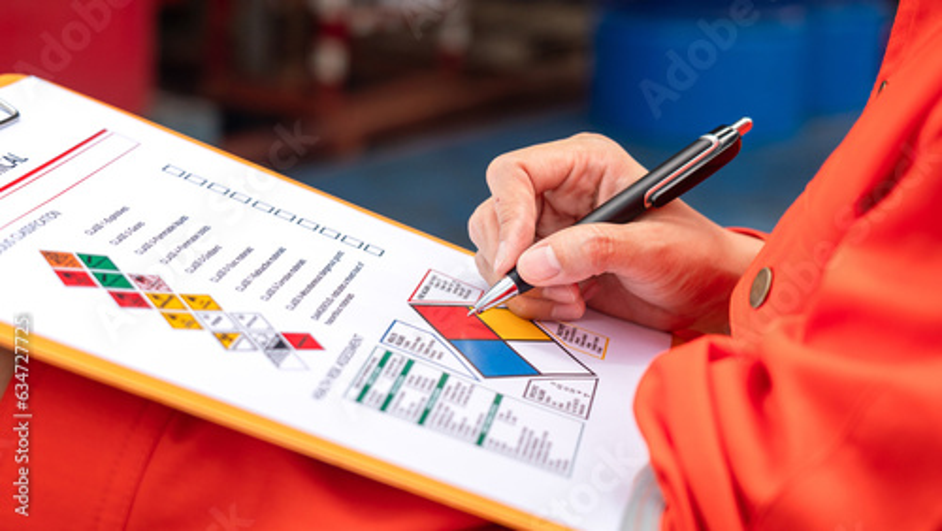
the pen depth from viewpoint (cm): 53.0
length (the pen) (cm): 13.2
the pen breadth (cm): 1.1
